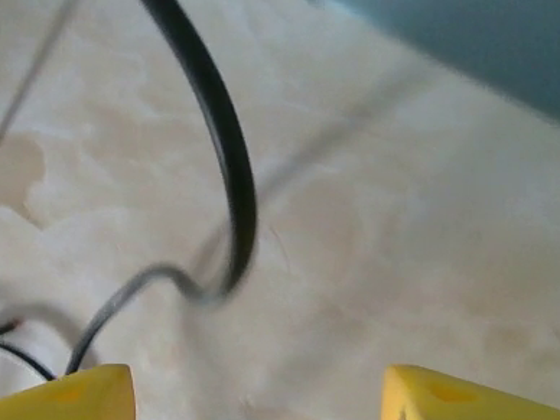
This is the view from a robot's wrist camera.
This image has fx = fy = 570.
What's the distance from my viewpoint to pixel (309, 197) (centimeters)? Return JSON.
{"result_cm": 14.2}
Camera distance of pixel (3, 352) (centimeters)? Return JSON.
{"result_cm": 18.1}
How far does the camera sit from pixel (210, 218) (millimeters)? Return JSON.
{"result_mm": 152}
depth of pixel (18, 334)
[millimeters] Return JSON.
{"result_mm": 179}
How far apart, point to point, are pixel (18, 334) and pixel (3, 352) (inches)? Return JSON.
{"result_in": 0.3}
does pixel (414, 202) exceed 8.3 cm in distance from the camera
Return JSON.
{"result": true}
